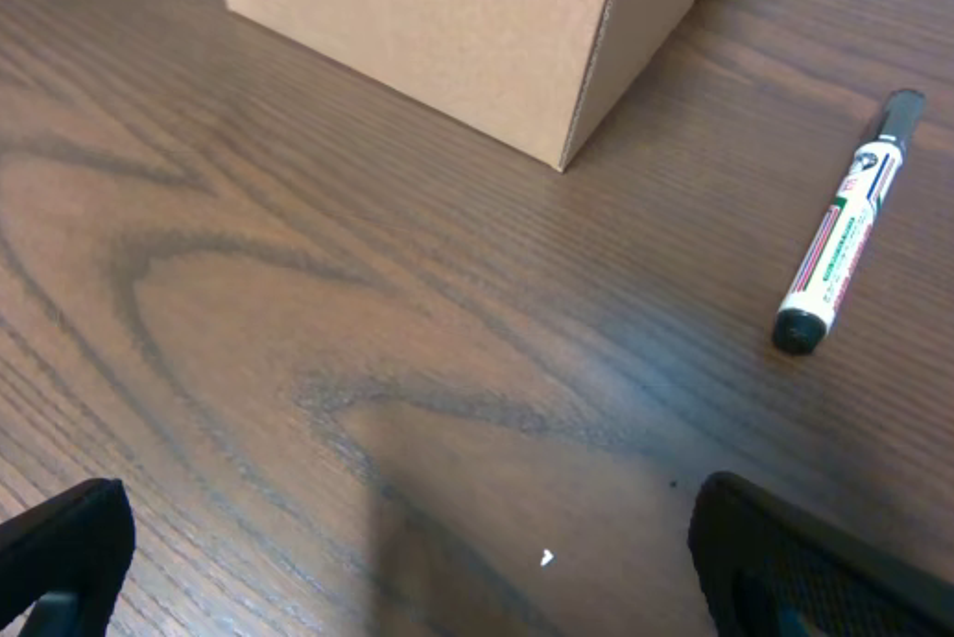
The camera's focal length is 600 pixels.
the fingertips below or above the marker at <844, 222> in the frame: below
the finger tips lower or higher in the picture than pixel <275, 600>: higher
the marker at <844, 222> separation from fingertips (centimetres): 20
